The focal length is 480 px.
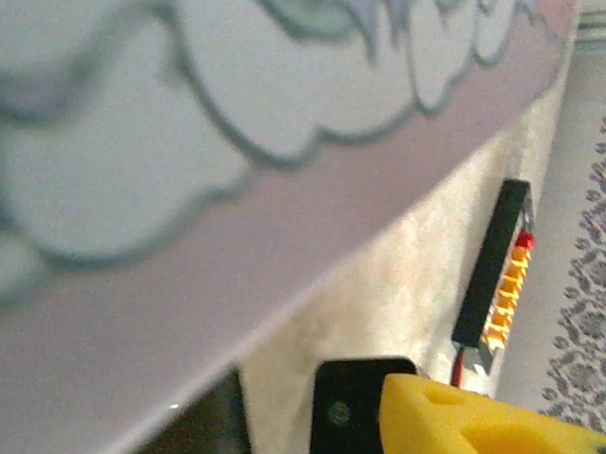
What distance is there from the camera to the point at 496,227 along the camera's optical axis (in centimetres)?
38.3

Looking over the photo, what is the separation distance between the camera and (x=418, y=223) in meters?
0.262

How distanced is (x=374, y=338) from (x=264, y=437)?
0.085m

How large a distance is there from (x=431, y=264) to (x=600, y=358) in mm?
393

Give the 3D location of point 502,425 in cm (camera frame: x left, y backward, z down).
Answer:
(-2.9, -7.5, 2.9)

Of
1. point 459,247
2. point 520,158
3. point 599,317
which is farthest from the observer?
point 599,317

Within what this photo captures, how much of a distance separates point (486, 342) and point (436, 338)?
65 mm

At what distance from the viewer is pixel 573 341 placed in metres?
0.580

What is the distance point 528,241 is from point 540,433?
0.356m

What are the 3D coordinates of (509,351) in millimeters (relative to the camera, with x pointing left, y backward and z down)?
(-248, -608, 150)

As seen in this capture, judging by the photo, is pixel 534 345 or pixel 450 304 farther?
pixel 534 345

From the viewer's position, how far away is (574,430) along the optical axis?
7.1cm

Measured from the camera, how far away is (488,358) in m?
0.378

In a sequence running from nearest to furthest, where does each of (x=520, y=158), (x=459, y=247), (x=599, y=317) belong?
(x=459, y=247)
(x=520, y=158)
(x=599, y=317)

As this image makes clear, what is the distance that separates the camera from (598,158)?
610 millimetres

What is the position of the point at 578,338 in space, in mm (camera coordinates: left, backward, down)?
(-312, -578, 126)

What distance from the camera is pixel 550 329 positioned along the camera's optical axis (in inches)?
23.36

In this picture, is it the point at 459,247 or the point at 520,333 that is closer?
the point at 459,247

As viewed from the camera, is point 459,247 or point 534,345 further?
point 534,345

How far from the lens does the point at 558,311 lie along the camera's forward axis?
0.593 m

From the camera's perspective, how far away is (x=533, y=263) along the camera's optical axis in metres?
0.619

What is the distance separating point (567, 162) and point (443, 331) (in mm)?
402
